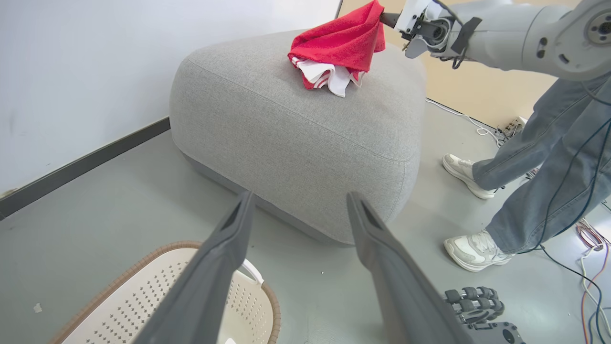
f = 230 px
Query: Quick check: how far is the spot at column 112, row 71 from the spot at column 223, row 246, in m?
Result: 0.677
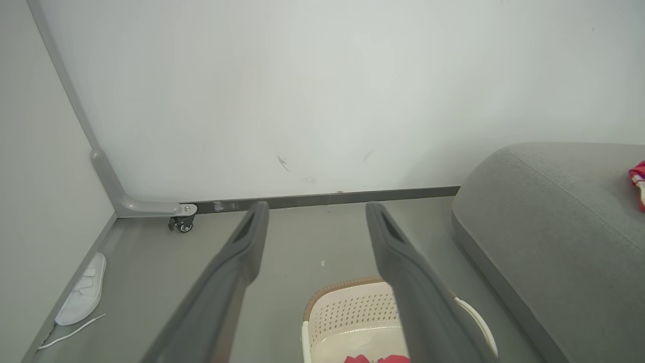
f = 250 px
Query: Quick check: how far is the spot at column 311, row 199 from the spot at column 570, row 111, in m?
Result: 0.937
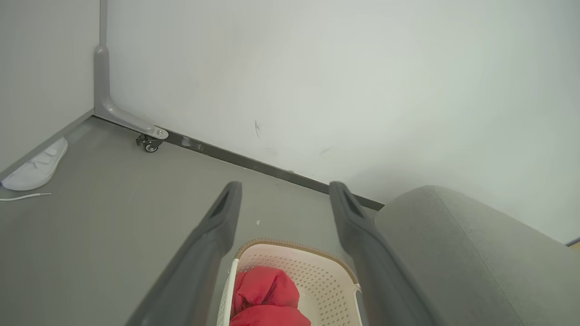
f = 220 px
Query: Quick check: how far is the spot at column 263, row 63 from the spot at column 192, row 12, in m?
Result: 0.209
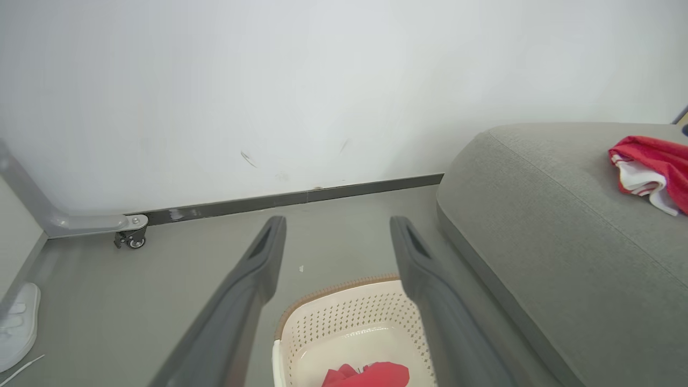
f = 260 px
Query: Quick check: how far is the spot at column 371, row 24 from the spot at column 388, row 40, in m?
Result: 0.054
